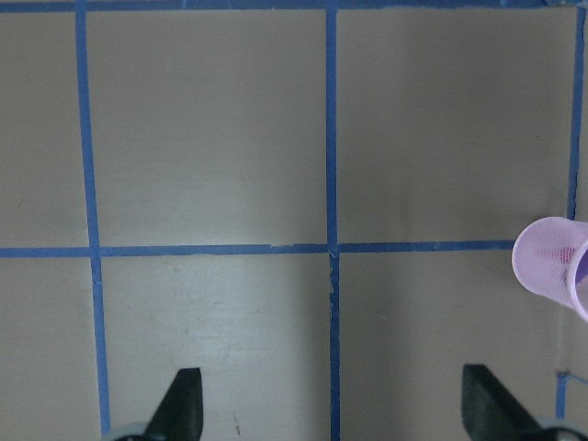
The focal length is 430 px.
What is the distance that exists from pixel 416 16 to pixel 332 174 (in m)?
0.17

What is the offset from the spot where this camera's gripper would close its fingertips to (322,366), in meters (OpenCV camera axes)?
(0.015, 0.093, 0.284)

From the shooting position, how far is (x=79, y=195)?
42.3 centimetres

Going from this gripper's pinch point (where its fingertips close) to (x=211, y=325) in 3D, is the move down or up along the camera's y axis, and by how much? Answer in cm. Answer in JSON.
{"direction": "down", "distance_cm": 4.9}

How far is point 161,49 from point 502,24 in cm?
33.2

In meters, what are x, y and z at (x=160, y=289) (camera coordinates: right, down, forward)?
(-0.138, 0.069, 0.434)

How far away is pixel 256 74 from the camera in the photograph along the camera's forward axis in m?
0.41

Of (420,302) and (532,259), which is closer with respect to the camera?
(532,259)

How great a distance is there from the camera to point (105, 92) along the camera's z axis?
0.41m

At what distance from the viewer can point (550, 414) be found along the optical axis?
45.3 cm

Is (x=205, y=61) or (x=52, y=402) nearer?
(x=205, y=61)

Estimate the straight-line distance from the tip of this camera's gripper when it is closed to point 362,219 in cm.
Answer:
28.1

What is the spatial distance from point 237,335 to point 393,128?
0.26 m

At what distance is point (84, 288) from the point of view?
0.43m

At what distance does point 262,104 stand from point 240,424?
0.33 m

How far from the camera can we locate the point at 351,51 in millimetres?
414

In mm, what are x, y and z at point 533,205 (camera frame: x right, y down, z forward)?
(239, -17, 430)

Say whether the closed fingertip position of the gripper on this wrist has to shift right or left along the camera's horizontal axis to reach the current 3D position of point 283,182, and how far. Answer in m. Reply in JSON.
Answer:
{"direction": "left", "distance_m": 0.025}

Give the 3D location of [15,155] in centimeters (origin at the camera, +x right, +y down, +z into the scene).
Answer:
(-27.7, -6.6, 41.9)

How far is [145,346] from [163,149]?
0.20 meters

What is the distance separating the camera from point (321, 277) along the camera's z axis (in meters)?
0.43

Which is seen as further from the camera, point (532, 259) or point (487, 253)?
point (487, 253)

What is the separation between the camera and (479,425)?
13.2 centimetres

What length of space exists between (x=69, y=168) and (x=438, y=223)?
1.222ft

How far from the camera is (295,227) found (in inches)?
16.90
